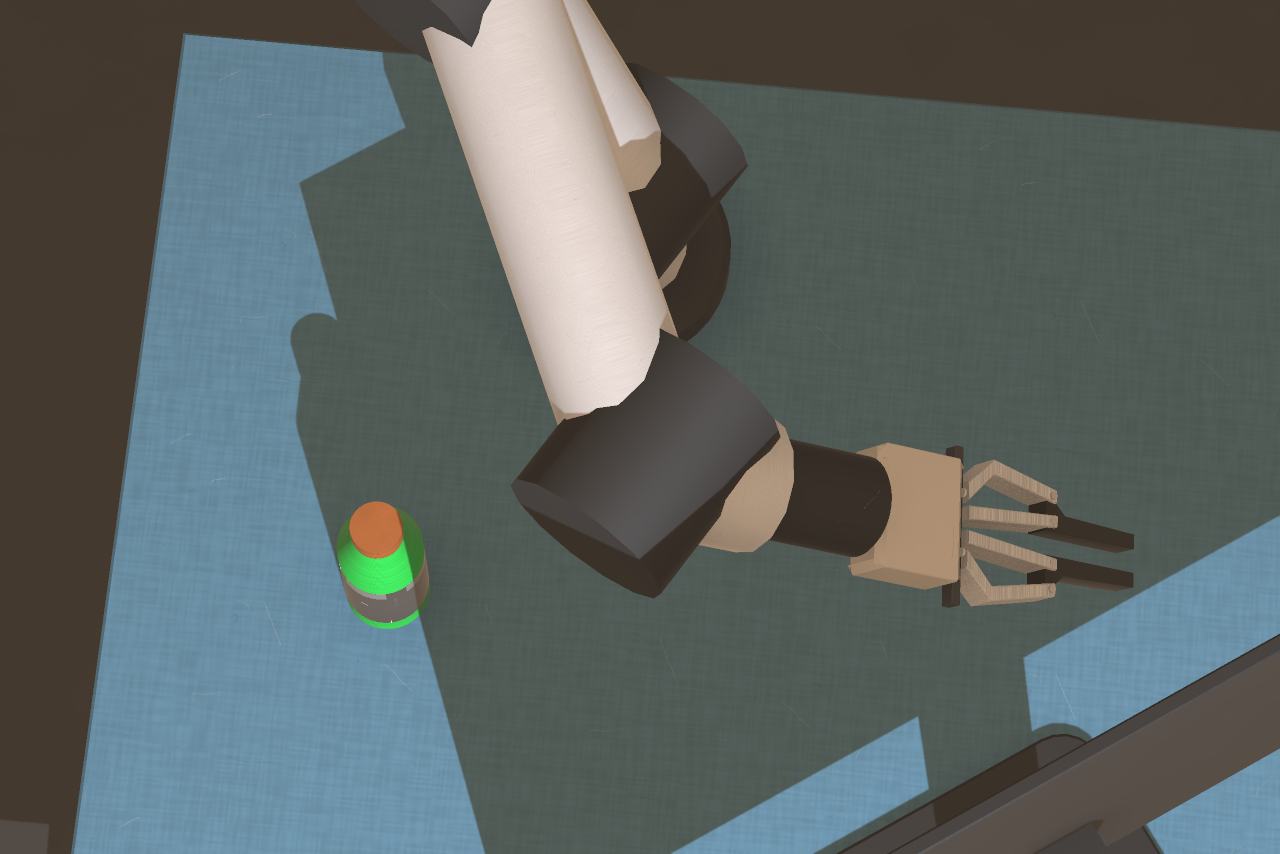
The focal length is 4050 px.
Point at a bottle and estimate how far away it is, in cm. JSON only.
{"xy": [383, 565], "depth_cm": 230.4}
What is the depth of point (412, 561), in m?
2.317
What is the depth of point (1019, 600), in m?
2.279
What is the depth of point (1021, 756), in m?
2.377
